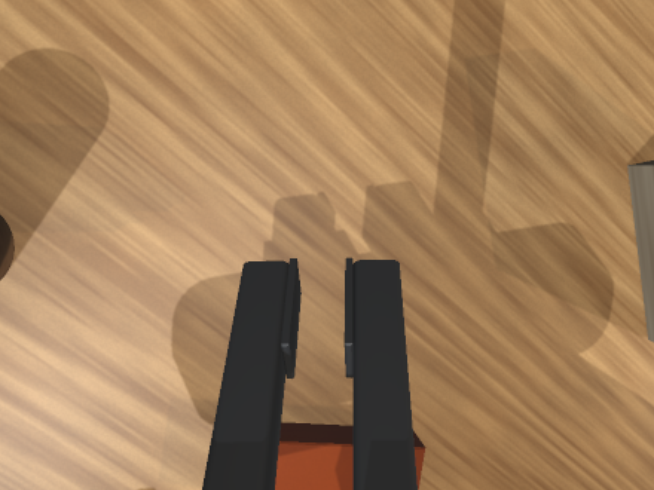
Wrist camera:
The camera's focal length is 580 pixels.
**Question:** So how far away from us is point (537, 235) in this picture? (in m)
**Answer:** 0.203 metres

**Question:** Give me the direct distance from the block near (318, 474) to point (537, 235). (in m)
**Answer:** 0.109 metres

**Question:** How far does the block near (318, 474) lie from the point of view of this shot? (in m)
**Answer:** 0.184 metres

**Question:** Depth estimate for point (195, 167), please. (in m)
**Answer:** 0.178 metres

